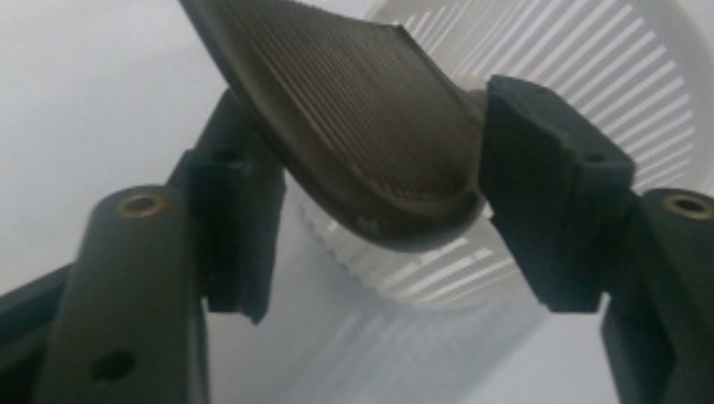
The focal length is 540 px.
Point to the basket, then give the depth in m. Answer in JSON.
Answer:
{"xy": [618, 70], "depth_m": 0.212}

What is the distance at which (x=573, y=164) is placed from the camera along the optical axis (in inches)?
3.21

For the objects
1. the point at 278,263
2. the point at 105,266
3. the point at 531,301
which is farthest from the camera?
the point at 531,301

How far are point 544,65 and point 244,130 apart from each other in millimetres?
185

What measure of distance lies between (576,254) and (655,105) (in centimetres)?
14.2

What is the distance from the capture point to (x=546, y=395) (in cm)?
21.7

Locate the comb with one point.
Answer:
(345,107)

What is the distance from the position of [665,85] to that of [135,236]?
0.20 m

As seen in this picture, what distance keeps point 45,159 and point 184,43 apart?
0.248 ft

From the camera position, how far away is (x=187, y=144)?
20.9 cm

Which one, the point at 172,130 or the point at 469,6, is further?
the point at 172,130

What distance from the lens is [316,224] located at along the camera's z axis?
0.20 meters

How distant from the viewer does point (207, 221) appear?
8.3 centimetres

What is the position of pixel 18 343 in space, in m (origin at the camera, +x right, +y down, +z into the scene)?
(-0.044, 0.018, 0.069)

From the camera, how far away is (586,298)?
9.2 cm

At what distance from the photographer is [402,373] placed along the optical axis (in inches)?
7.95

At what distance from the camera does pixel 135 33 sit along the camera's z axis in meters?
0.22

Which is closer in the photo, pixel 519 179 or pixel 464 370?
pixel 519 179

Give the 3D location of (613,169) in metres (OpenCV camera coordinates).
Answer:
(0.038, -0.005, 0.080)
